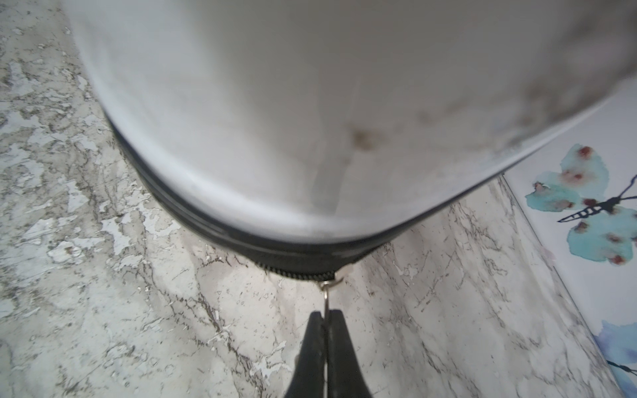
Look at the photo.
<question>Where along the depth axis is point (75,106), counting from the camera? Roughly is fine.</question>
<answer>Close to 18 centimetres.</answer>
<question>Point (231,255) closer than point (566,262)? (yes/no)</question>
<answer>Yes.</answer>
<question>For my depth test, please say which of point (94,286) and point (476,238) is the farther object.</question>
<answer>Point (476,238) is farther.</answer>
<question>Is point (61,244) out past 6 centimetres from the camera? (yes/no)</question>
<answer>Yes.</answer>
